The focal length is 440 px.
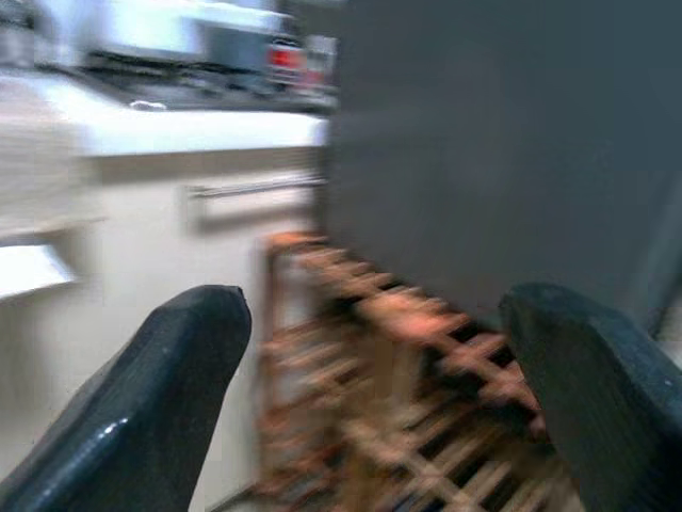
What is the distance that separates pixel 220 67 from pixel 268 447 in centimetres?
71.6

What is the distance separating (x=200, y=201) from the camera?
534 mm

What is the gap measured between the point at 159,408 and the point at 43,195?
1.296ft

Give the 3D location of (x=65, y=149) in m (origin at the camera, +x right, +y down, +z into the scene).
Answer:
(-0.249, -0.096, 0.381)

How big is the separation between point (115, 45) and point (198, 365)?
91.5 cm

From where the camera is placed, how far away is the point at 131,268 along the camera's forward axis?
498mm

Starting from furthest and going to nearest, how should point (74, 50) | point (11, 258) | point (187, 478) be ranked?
1. point (74, 50)
2. point (11, 258)
3. point (187, 478)

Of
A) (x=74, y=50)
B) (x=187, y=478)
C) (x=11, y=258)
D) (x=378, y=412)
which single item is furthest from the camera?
(x=74, y=50)

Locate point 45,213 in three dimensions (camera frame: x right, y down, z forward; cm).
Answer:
(-26.2, -3.9, 37.5)

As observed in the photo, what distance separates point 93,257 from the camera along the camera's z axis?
0.457m

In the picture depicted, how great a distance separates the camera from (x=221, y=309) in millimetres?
84

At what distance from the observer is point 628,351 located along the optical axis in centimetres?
6.6

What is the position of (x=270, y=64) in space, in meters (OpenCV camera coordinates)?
(-0.155, -0.382, 0.857)

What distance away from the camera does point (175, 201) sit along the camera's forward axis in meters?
0.507

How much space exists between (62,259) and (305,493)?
0.608 m

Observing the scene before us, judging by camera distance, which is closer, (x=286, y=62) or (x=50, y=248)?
(x=50, y=248)

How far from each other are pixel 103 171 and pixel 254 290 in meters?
0.275

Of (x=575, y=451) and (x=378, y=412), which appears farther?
(x=378, y=412)

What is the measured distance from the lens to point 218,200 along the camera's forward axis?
0.552m

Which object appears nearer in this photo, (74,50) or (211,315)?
(211,315)

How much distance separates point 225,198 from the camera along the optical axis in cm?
55.8

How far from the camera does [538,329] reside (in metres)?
0.087

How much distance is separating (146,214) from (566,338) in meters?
0.491
